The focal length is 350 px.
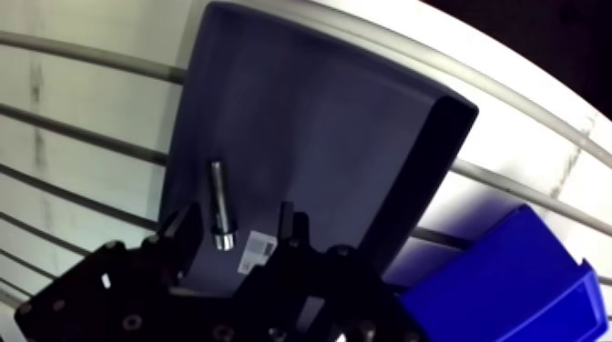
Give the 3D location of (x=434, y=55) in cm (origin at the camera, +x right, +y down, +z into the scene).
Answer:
(6.8, -6.4, 16.3)

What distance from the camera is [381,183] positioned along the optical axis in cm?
18.5

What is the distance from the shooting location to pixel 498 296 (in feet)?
0.56

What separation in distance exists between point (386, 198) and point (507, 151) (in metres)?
0.08

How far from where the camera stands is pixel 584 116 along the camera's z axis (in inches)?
6.62

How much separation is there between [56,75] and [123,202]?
0.302ft

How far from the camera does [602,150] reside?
182 millimetres

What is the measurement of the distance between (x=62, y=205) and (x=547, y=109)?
0.33 meters

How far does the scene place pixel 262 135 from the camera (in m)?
0.17

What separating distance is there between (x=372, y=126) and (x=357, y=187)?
35 millimetres

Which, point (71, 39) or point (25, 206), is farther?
point (25, 206)

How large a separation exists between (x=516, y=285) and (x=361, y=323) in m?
0.13

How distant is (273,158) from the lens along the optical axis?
0.18 metres

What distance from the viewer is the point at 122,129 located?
0.18 metres

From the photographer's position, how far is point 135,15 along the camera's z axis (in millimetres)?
149

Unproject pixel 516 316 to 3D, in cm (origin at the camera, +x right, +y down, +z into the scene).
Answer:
(11.5, 7.3, 15.1)

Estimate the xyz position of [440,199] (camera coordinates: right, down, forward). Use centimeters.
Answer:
(8.3, 1.2, 19.8)

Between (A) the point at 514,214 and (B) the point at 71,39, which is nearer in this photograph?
(B) the point at 71,39

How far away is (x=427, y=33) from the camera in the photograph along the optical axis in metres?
0.15

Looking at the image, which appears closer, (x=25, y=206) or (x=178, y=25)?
(x=178, y=25)
